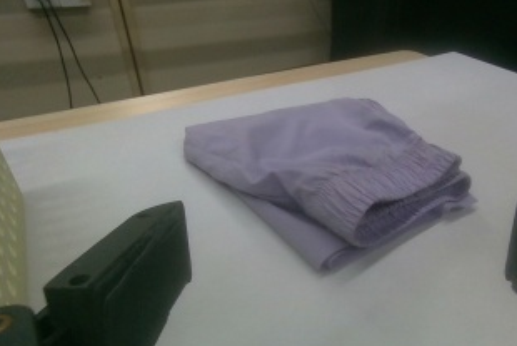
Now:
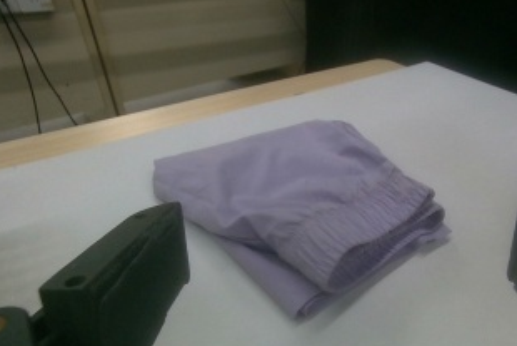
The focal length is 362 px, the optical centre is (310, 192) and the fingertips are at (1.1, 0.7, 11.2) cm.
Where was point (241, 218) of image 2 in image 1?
[270, 174]
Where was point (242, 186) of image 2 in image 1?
[270, 150]
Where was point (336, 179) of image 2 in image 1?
[362, 147]
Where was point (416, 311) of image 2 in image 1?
[440, 272]
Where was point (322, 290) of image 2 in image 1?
[348, 243]
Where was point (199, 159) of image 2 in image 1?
[228, 126]
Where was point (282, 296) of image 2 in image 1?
[307, 250]
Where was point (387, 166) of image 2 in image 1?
[414, 137]
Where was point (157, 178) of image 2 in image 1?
[188, 142]
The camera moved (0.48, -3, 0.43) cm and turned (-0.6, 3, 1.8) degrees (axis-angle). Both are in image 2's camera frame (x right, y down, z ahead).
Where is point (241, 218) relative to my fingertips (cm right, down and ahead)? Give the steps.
Same point in image 1: (270, 174)
Lens distortion: small
Corrected for the turn = (270, 174) rotated by (0.6, -3, -1.8) degrees = (250, 172)
Disparity in y = 172 - 218 = -46 px
Pixels from centre = 172 - 192 = -20 px
Depth = (focal length * move down - pixels from centre * move ahead) / disparity = (362 * (-3) - (-20) * 0.43) / (-46) = (-1086 - (-8.6)) / (-46) = -1077.4 / (-46) = 23.4 cm
Right of the camera = (x - centre x) * depth / focal length = (241 - 310) * 23.4 / 362 = -4.5 cm
Down from the camera = (y - centre y) * depth / focal length = (218 - 192) * 23.4 / 362 = 1.7 cm
Offset = (right, down, depth) - fingertips = (-4.5, 1.7, 23.4) - (1.1, 0.7, 11.2) = (-5.6, 1.0, 12.2) cm
Is that point where the fingertips would close? no
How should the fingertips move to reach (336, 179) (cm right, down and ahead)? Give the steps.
Same point in image 1: (362, 147)
Lens distortion: small
Corrected for the turn = (362, 147) rotated by (0.6, -3, -1.8) degrees = (341, 142)
Disparity in y = 142 - 179 = -37 px
Pixels from centre = 142 - 192 = -50 px
Depth = (focal length * move down - pixels from centre * move ahead) / disparity = (362 * (-3) - (-50) * 0.43) / (-37) = (-1086 - (-21.5)) / (-37) = -1064.5 / (-37) = 28.8 cm
Right of the camera = (x - centre x) * depth / focal length = (336 - 310) * 28.8 / 362 = 2.1 cm
Down from the camera = (y - centre y) * depth / focal length = (179 - 192) * 28.8 / 362 = -1.0 cm
Offset = (right, down, depth) - fingertips = (2.1, -1.0, 28.8) - (1.1, 0.7, 11.2) = (1.0, -1.7, 17.6) cm
Is that point where the fingertips would close? no
